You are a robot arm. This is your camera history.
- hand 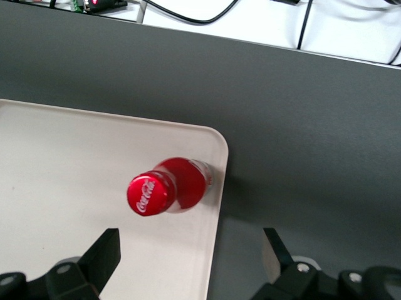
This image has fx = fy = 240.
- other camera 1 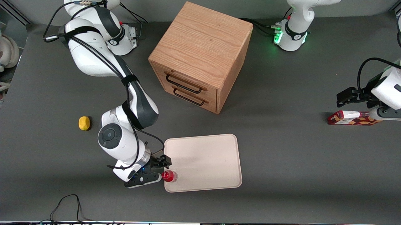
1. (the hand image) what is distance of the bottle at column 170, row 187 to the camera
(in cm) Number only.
18.2
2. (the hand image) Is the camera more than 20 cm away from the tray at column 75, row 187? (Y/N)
Y
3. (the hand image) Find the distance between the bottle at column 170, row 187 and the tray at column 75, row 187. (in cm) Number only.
22.6
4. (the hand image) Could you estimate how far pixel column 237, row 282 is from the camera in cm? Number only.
31.5
